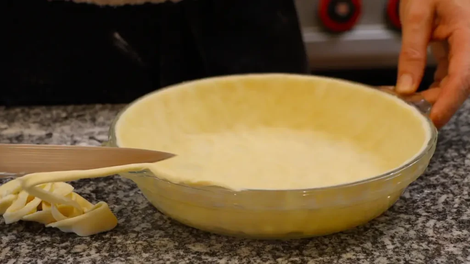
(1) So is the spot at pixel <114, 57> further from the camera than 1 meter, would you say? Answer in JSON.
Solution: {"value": false}
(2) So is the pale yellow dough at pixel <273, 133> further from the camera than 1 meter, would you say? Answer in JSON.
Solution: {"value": false}
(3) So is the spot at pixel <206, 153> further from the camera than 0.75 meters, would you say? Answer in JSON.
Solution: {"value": false}
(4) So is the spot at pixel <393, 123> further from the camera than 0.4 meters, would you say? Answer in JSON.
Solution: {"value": true}
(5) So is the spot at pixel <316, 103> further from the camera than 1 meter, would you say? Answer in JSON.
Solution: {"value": false}
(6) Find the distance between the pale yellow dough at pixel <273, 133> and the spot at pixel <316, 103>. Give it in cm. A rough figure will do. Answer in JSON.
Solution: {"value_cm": 4}
